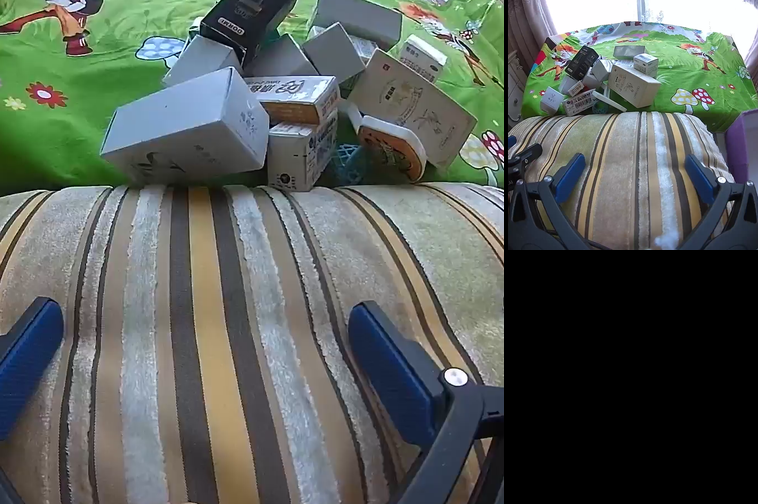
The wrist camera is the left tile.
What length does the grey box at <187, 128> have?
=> about 0.092 metres
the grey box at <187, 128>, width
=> about 0.053 metres
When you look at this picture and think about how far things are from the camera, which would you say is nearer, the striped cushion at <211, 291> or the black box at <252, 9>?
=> the striped cushion
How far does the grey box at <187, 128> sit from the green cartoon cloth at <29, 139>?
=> about 0.127 metres
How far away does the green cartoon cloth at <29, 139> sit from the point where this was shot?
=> about 0.210 metres
